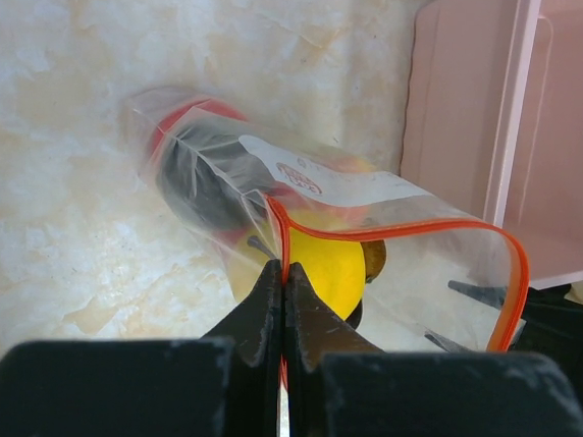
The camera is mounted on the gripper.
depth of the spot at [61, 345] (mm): 34
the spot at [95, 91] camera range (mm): 297
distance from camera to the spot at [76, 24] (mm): 283
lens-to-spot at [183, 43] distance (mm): 319
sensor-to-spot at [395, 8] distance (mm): 406
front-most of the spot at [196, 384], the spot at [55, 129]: spot at [196, 384]
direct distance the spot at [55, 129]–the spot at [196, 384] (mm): 318
